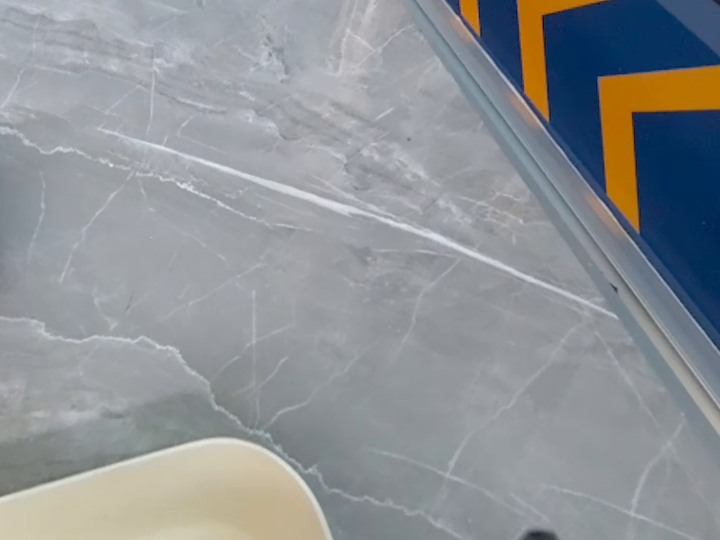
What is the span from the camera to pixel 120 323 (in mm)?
229

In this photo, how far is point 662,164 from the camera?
1.219 ft

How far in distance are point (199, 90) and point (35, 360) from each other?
15.5 cm

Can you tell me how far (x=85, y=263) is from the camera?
0.239 metres

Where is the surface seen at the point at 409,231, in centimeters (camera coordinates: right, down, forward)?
(1.8, -1.6, 29.2)

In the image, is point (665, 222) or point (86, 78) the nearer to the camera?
point (86, 78)

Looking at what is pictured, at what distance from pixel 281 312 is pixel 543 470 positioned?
0.331 feet

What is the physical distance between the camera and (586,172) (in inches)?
16.32

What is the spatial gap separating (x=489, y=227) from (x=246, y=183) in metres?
0.108

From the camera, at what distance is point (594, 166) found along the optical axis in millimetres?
409

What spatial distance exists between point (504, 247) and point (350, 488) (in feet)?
0.410

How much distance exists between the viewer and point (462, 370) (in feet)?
0.853

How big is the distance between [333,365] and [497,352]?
64mm

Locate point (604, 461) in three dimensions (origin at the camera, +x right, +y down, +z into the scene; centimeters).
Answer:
(7.8, 5.9, 25.6)

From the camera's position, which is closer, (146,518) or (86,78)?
(146,518)

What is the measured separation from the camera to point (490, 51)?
46.3cm

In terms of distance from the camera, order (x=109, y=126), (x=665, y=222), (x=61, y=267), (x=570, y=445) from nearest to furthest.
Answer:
(x=61, y=267), (x=570, y=445), (x=109, y=126), (x=665, y=222)

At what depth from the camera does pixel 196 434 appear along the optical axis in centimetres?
21.7

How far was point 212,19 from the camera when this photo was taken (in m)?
0.343

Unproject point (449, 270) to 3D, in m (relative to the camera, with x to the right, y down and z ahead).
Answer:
(0.033, -0.001, 0.286)

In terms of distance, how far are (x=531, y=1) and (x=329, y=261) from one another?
243mm

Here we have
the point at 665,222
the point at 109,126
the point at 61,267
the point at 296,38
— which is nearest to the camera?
the point at 61,267
